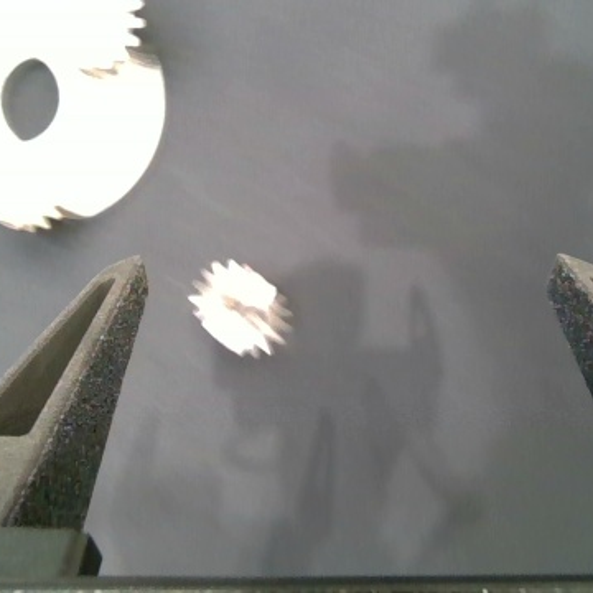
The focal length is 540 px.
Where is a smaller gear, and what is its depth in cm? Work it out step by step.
Position in the image: (242, 312)
Endpoints: (216, 339), (265, 280)
Apparent size = sqrt((265 - 216)^2 + (339 - 280)^2) = 77 px
Physical size: about 4.4 cm
Distance from the camera = focal length * physical size / apparent size = 540 * 4.4 / 77 = 30.9 cm
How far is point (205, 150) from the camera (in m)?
0.312
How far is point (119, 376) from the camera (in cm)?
10.9
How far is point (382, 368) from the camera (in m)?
0.315
